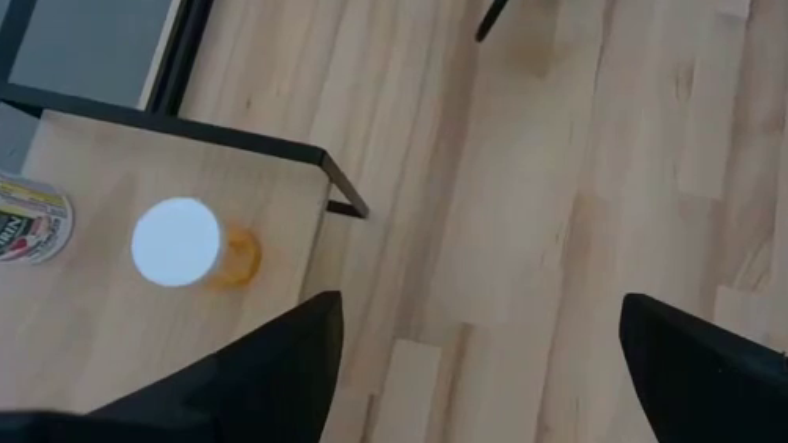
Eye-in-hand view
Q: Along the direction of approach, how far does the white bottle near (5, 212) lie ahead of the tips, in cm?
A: ~15.7 centimetres
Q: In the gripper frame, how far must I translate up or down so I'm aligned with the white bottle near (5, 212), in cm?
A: down: 2.6 centimetres
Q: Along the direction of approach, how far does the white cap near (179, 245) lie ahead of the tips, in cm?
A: ~13.3 centimetres
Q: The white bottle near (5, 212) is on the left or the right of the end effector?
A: left
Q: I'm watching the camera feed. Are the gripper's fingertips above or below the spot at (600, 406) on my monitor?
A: above
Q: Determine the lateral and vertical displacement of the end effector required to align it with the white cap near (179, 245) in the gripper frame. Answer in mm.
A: left: 141 millimetres / down: 35 millimetres
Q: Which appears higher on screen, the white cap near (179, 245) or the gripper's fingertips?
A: the white cap near (179, 245)
